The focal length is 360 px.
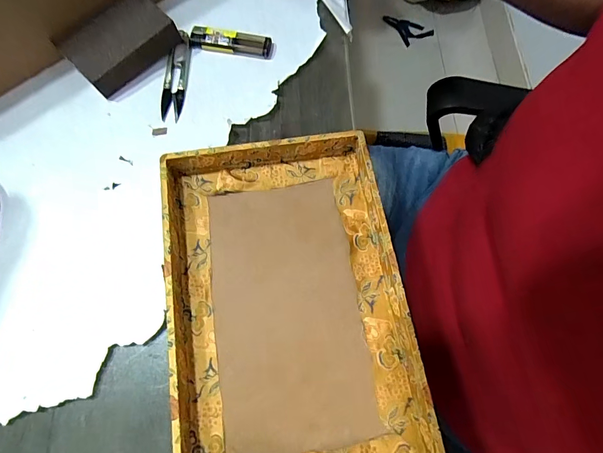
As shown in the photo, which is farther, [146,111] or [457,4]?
[457,4]

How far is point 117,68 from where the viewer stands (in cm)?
33.6

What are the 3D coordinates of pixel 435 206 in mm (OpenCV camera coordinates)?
(139, -21, 373)

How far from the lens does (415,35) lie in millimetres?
1210

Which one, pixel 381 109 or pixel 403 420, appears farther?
pixel 381 109

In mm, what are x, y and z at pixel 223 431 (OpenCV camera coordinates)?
(-56, 146, 256)

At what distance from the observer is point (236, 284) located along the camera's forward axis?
0.289 meters

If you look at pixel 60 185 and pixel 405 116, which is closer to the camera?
pixel 60 185

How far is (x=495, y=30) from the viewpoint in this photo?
3.741ft

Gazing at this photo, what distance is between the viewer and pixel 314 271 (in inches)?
11.69

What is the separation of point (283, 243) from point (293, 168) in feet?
0.236

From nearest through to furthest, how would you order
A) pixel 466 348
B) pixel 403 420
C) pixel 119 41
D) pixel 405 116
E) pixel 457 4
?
pixel 403 420 < pixel 466 348 < pixel 119 41 < pixel 457 4 < pixel 405 116

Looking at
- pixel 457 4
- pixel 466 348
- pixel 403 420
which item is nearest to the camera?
pixel 403 420

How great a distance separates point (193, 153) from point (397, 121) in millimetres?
1335

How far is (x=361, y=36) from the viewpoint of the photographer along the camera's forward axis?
1162 mm

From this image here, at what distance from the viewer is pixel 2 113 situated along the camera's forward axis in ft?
1.102

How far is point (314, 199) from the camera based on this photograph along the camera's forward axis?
313mm

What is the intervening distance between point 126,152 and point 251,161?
0.386ft

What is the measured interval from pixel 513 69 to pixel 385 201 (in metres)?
1.090

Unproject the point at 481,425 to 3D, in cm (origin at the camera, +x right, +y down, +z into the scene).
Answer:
(16.1, 17.7, 31.9)

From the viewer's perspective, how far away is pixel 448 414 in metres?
0.351

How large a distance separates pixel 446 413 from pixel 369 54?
1121 mm

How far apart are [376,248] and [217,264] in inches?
5.26
